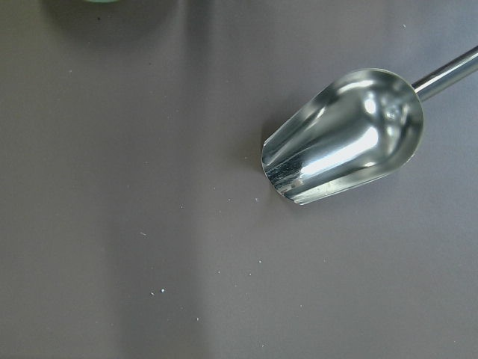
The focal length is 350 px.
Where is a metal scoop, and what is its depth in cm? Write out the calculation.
Location: (343, 138)
Endpoints: (350, 73), (402, 165)
Span in pixels = √((402 - 350)² + (165 - 73)²) = 106 px
True span ≈ 9.5 cm
Distance = focal length × true span / span in pixels = 350 × 9.5 / 106 = 31.4 cm
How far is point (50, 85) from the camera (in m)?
0.34
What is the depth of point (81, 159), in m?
0.34
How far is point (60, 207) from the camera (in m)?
0.34
